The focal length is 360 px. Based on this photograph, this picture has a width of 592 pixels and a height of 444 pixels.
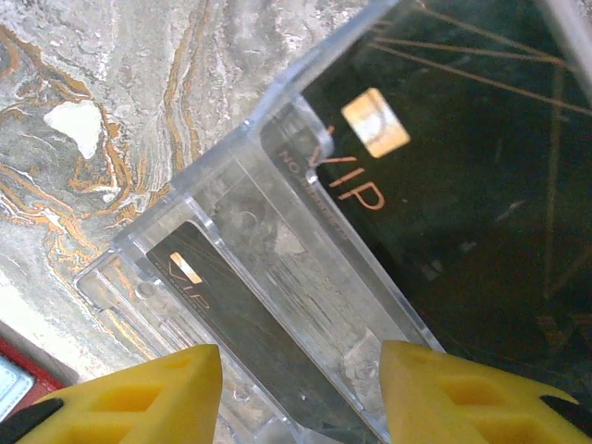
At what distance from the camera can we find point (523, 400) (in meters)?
0.06

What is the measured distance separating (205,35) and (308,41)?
0.04 m

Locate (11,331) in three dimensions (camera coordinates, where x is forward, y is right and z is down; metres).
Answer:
(0.139, -0.111, 0.042)

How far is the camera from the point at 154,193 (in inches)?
5.65

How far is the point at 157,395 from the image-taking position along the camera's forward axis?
0.233 ft

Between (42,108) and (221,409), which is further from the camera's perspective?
(221,409)

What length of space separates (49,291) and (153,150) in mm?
69

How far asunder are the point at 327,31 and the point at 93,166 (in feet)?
0.36

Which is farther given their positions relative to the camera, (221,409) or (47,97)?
(221,409)

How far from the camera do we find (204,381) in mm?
80

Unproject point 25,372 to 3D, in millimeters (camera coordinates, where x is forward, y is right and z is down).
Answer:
(138, -105, 58)

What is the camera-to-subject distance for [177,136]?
14.3 cm

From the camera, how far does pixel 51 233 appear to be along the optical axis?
0.453 feet

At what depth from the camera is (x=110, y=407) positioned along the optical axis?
0.07 meters

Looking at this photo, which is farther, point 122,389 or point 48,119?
point 48,119

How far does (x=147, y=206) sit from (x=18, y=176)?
0.155ft

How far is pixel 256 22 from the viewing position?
0.14m
